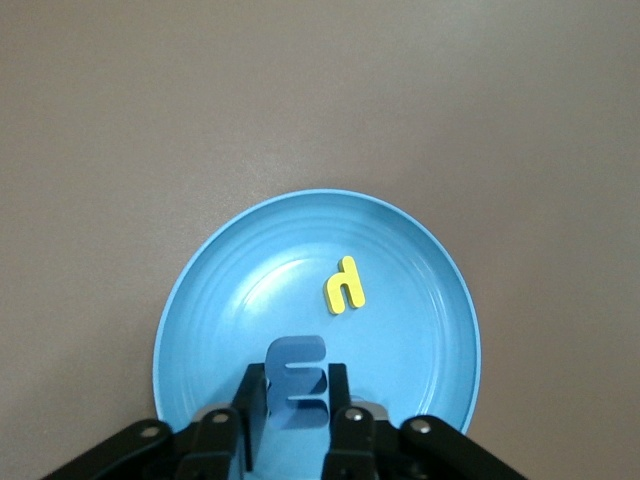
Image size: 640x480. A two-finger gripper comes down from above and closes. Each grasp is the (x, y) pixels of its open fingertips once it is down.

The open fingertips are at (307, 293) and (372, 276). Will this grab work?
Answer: Yes

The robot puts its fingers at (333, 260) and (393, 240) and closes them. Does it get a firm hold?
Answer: No

